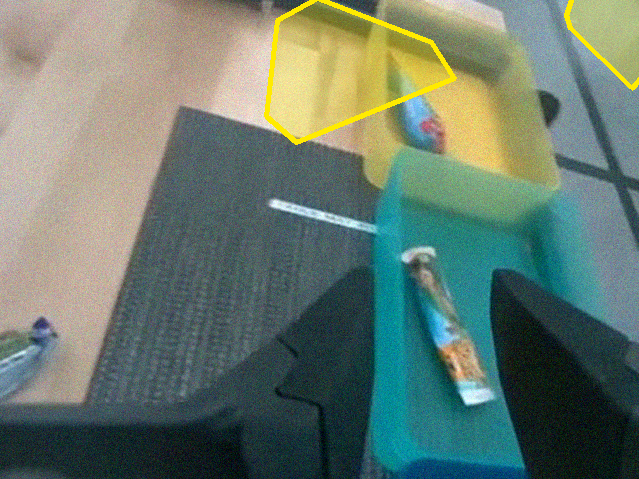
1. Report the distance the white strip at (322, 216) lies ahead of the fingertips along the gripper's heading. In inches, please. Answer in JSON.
{"estimate_in": 14.1}
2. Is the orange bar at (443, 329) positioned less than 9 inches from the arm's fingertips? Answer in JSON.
{"estimate": false}
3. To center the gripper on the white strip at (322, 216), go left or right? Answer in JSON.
{"estimate": "left"}
